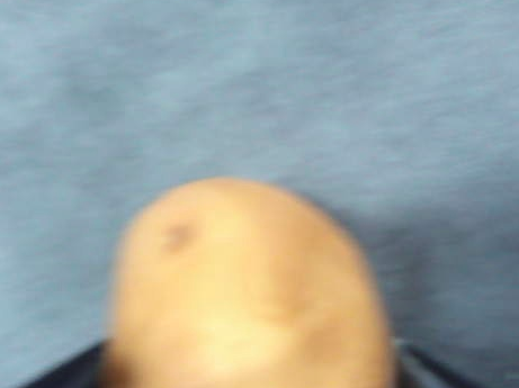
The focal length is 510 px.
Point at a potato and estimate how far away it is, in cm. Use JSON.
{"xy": [247, 364], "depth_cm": 9.0}
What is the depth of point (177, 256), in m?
0.104
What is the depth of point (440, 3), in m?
0.146
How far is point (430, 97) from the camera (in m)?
0.143
